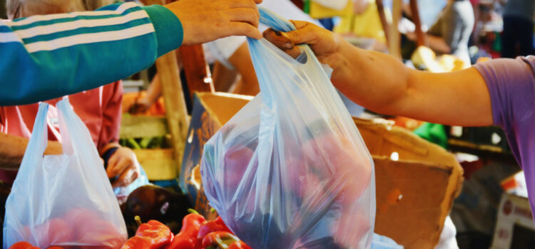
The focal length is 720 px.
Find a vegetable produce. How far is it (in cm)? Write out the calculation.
Location: (155, 207)
Endpoints: (120, 208), (190, 207)
Size in the image = √((190 − 120)² + (208 − 207)²) = 70 px
True size ≈ 16.2 cm
Distance = focal length × true size / size in the image = 720 × 16.2 / 70 = 166.6 cm
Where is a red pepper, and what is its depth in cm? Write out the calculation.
Location: (212, 228)
Endpoints: (197, 235), (224, 223)
Size in the image = √((224 − 197)² + (235 − 223)²) = 30 px
True size ≈ 6.0 cm
Distance = focal length × true size / size in the image = 720 × 6.0 / 30 = 144.0 cm
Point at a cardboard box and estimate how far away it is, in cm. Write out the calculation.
Location: (201, 134)
Endpoints: (190, 200), (218, 92)
Size in the image = √((218 − 190)² + (200 − 92)²) = 112 px
True size ≈ 28.6 cm
Distance = focal length × true size / size in the image = 720 × 28.6 / 112 = 183.9 cm
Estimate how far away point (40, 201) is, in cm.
142.2
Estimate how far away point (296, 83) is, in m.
1.25
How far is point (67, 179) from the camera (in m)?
1.43
